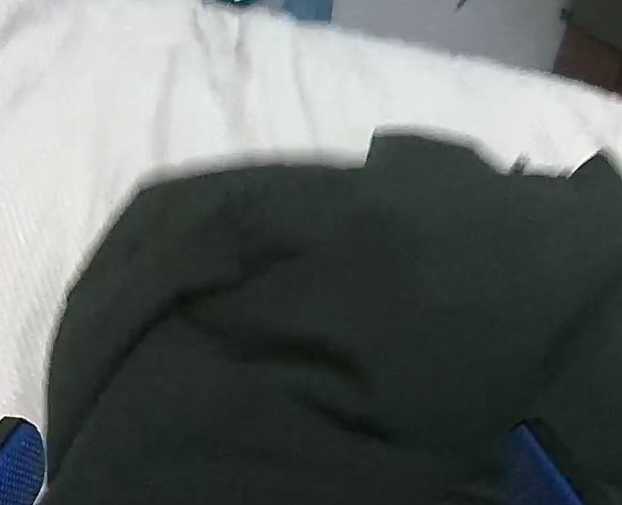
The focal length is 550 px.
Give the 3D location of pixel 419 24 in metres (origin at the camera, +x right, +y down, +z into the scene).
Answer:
(0.448, -0.920, 2.092)

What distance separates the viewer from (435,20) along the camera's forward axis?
2.077m

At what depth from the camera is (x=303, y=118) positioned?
495 mm

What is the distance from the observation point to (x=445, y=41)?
2142 millimetres

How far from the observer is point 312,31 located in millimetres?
686

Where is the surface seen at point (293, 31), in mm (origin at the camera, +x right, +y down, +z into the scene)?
(-20, -284, 674)

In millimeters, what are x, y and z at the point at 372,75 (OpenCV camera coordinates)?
(71, -199, 605)

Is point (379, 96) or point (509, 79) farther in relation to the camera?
point (509, 79)

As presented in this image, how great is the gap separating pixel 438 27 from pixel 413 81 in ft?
5.554

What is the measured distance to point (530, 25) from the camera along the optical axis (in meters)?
2.059

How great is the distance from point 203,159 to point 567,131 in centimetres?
43.0

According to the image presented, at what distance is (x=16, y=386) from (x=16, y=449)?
6.52 inches

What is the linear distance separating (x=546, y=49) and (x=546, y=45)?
0.071ft

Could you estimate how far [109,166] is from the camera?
1.277ft

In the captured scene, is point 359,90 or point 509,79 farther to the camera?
point 509,79

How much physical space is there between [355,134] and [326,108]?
0.160 feet

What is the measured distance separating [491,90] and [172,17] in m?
0.412

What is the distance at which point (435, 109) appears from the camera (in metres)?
0.568

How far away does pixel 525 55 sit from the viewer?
215.0 centimetres

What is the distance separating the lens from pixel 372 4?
6.663 ft
